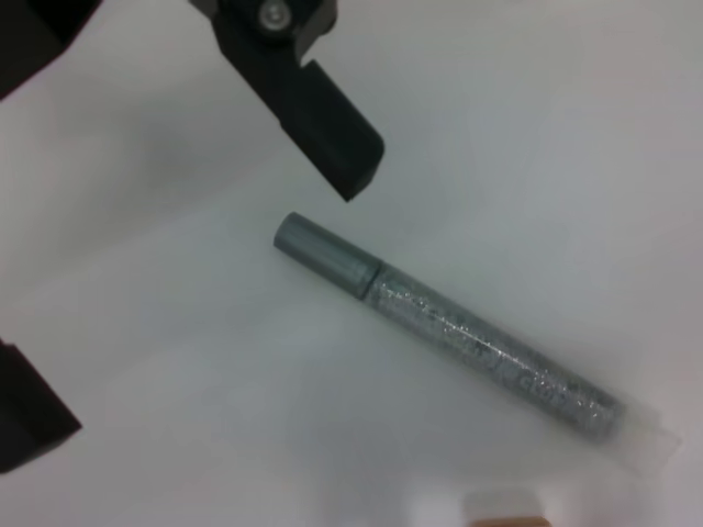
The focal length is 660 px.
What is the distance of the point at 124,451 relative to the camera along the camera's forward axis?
0.665 ft

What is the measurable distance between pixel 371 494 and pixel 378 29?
0.483ft

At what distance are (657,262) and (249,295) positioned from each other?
4.94 inches

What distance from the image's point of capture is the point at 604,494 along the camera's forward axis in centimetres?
19.5

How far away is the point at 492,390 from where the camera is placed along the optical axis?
0.659ft

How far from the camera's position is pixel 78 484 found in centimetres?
20.2

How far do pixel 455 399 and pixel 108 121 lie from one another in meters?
0.14

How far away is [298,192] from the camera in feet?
0.70

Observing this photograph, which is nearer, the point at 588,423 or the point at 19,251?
the point at 588,423

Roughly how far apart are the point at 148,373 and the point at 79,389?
0.02m

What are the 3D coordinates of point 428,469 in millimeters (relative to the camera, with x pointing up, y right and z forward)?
(-61, 21, 198)

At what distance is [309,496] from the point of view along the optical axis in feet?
0.65

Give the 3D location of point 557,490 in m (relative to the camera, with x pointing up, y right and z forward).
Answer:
(-0.066, 0.058, 0.196)

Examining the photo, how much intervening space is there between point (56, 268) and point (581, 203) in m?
0.17

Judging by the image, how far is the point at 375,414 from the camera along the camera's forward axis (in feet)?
0.66

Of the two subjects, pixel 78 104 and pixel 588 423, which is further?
pixel 78 104

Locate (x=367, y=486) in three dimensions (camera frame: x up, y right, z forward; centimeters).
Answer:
(-6.6, 0.2, 19.8)

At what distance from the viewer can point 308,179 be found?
0.21 metres

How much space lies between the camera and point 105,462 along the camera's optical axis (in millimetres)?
202

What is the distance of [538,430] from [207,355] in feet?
0.34
